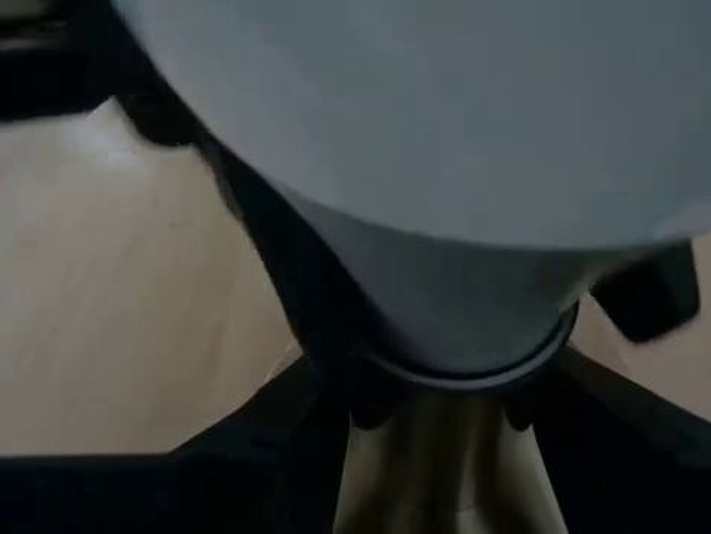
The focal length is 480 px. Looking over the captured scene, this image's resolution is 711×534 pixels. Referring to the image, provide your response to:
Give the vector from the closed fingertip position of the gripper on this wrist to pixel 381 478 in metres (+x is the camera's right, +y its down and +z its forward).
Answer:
(-0.013, 0.031, 0.006)

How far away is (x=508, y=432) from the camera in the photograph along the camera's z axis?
11.3 centimetres

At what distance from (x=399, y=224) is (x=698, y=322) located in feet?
0.502

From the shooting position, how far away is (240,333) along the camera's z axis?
6.69 inches

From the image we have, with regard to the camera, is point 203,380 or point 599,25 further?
point 203,380

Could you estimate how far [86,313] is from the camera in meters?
0.184

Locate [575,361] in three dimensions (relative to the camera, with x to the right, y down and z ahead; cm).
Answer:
(4.1, 1.7, 8.5)

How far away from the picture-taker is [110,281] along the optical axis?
19.5 cm

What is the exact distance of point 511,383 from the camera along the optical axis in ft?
0.258

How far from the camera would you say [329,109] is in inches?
1.76

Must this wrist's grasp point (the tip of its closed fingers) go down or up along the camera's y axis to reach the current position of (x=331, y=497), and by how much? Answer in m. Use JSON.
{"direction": "down", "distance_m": 0.019}

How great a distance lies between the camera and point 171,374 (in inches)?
6.38

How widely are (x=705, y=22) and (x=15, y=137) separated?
32.8 centimetres

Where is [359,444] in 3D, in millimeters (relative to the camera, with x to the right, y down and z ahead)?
(1, 43, 117)

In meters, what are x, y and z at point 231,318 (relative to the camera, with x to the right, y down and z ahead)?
(-0.043, 0.018, 0.175)

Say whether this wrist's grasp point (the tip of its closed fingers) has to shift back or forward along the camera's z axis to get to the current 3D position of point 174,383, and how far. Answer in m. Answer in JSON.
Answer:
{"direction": "forward", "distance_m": 0.052}

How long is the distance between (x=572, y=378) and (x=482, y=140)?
0.053 m

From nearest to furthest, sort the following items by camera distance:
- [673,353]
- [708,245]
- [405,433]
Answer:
[405,433] → [673,353] → [708,245]

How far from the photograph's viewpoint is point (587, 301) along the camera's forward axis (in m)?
0.160

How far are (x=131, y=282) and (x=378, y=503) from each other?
131 millimetres

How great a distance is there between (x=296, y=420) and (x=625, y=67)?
56 millimetres

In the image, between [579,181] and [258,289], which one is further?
[258,289]

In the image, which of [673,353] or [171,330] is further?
[171,330]

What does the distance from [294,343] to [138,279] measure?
0.073 m

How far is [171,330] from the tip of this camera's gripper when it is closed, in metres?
0.107

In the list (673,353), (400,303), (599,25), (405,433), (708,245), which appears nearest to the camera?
(599,25)

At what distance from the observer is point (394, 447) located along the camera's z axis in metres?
0.115
